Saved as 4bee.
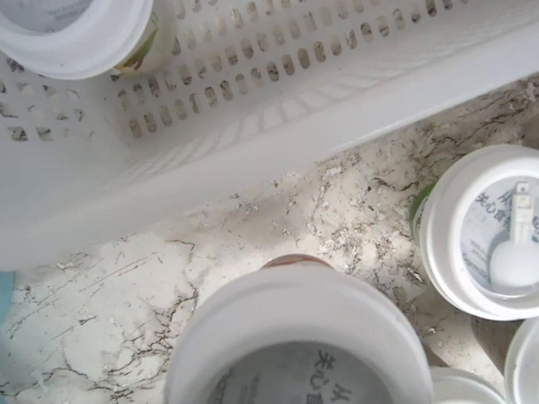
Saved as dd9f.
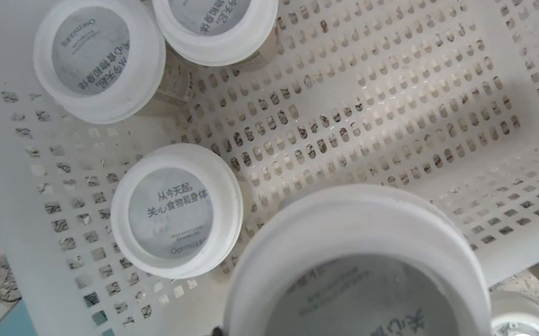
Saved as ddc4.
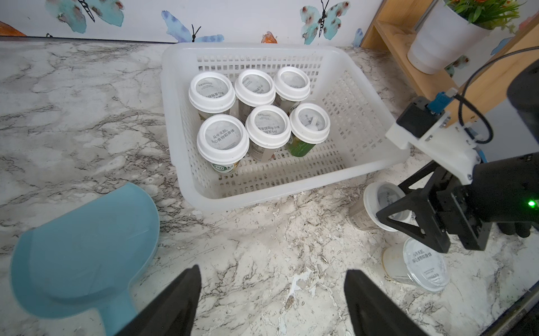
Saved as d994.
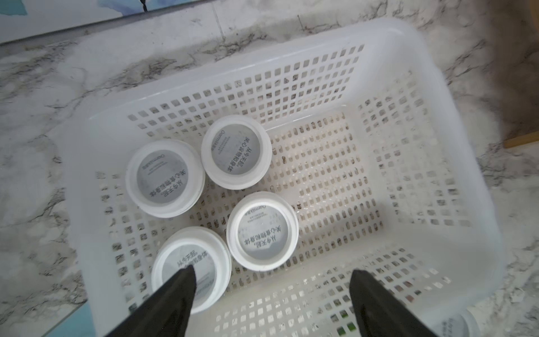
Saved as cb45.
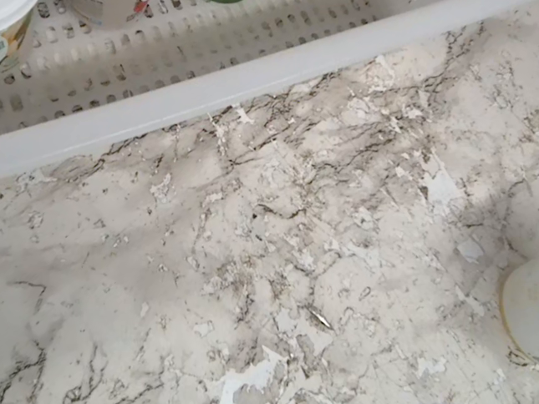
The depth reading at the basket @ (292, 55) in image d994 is 18 centimeters.
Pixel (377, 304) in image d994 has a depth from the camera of 7 centimeters.
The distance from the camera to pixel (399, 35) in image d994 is 19 centimeters.
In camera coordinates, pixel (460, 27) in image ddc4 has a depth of 41 centimeters.
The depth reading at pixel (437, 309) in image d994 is 16 centimeters.
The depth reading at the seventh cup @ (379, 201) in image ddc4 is 28 centimeters.
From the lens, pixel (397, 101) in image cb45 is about 36 centimeters away.
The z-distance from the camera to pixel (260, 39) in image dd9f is 22 centimeters.
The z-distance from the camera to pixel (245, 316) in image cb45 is 29 centimeters.
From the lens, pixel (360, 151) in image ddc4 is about 35 centimeters away.
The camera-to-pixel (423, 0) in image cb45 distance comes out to 33 centimeters.
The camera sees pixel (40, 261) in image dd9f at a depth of 22 centimeters.
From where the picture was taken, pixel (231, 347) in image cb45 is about 29 centimeters away.
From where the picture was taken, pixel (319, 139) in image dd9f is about 28 centimeters away.
